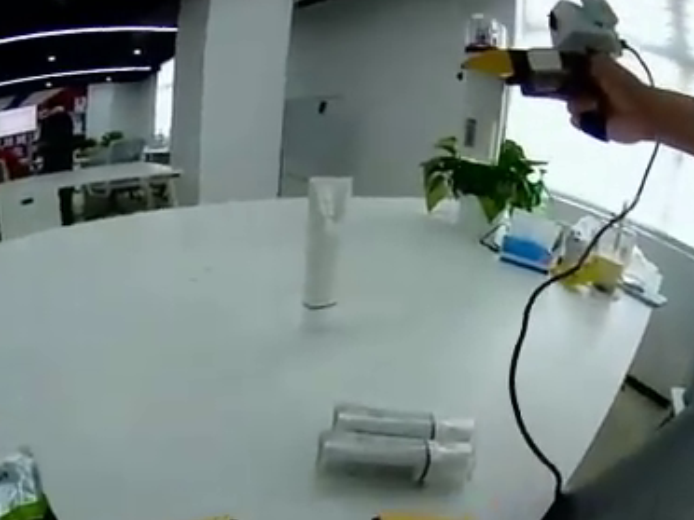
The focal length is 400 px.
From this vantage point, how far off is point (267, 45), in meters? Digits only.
2.82
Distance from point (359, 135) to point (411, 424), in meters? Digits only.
3.30
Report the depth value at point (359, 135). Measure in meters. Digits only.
3.35
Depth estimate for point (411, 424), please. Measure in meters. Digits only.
0.30
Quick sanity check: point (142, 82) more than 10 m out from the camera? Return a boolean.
False
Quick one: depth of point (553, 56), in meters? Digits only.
0.31
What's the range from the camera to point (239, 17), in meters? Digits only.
2.58
